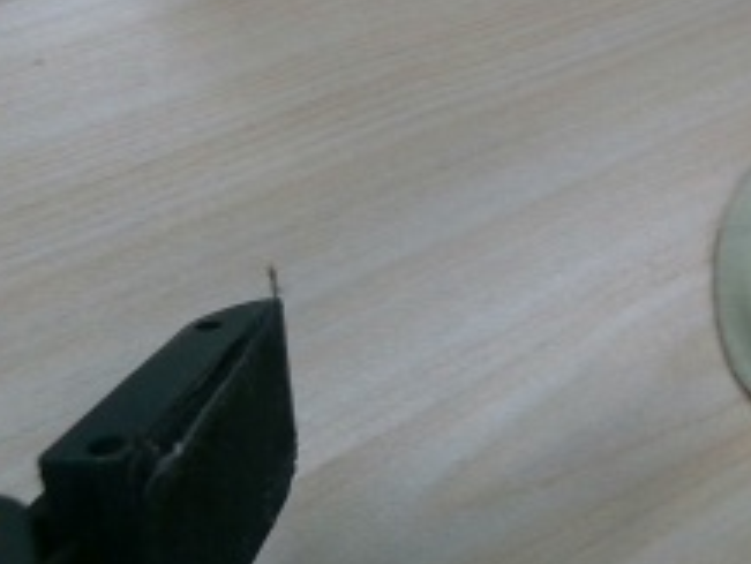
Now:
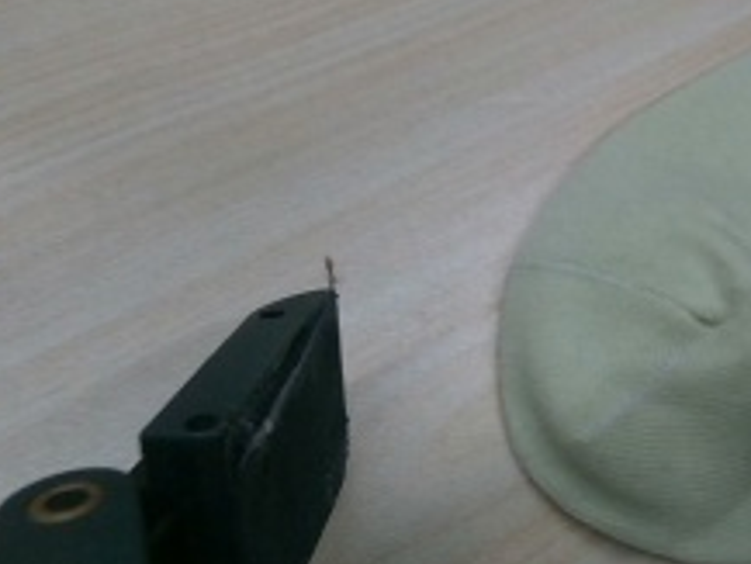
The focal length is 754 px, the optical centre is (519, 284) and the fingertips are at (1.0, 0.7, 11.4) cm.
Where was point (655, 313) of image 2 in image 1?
out of view
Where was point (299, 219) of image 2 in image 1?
[549, 184]
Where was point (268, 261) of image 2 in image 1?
[526, 216]
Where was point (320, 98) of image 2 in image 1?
[556, 92]
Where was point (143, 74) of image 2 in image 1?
[417, 68]
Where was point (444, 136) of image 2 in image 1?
[658, 125]
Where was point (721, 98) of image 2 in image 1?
out of view
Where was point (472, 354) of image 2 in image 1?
[695, 295]
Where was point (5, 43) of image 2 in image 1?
[310, 41]
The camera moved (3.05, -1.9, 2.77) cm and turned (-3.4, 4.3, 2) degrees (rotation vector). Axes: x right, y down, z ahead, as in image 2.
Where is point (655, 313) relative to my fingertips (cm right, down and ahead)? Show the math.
In image 1: out of view, so can't triangulate
Depth by eye ≈ 13.0 cm
Right of the camera = (x − centre x) × depth / focal length = (655 − 519) × 13.0 / 754 = 2.3 cm
Down from the camera = (y − centre y) × depth / focal length = (313 − 284) × 13.0 / 754 = 0.5 cm
Offset = (right, down, depth) − fingertips = (2.3, 0.5, 13.0) − (1.0, 0.7, 11.4) = (1.3, -0.2, 1.6) cm
Would closing now pinch that exact spot? no
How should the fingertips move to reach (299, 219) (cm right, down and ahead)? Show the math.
In image 1: (549, 184)
Lens distortion: small
Corrected for the turn = (549, 184) rotated by (3.4, -4.3, -2) degrees = (488, 138)
Parallax in x = 488 − 299 = 189 px
Pixels from centre = 488 − 519 = -31 px
Depth = (focal length × move right − pixels from centre × move ahead) / parallax = (754 × 3.05 − (-31) × 2.77) / 189 = (2299.7 − (-85.87)) / 189 = 2385.57 / 189 = 12.6 cm
Right of the camera = (x − centre x) × depth / focal length = (299 − 519) × 12.6 / 754 = -3.7 cm
Down from the camera = (y − centre y) × depth / focal length = (219 − 284) × 12.6 / 754 = -1.1 cm
Offset = (right, down, depth) − fingertips = (-3.7, -1.1, 12.6) − (1.0, 0.7, 11.4) = (-4.7, -1.8, 1.2) cm
Would closing now pinch that exact spot? no
